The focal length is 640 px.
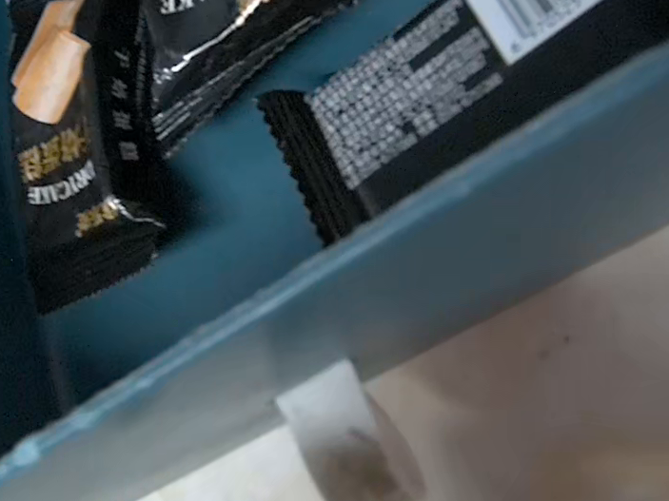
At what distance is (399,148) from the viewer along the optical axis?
0.119 m

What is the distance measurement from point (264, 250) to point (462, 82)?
57mm

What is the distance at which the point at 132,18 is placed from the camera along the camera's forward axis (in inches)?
5.91

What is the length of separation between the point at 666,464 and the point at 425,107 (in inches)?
2.62

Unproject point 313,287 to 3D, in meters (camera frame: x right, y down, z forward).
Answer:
(-0.002, 0.003, 0.065)

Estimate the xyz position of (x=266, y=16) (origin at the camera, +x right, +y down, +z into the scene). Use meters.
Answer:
(-0.015, -0.046, 0.130)

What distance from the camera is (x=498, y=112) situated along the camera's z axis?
0.112 m

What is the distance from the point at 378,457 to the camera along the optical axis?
0.095 m

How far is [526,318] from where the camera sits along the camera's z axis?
0.124m

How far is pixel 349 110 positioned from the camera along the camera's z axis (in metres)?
0.124

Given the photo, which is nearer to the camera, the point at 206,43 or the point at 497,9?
the point at 497,9

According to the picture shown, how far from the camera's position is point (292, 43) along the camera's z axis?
147 mm

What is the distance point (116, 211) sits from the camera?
0.460 ft

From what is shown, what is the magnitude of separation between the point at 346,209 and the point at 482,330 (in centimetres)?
3.3

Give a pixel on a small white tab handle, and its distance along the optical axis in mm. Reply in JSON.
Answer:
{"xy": [352, 450], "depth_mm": 95}

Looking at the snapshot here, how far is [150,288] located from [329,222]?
6.0 cm
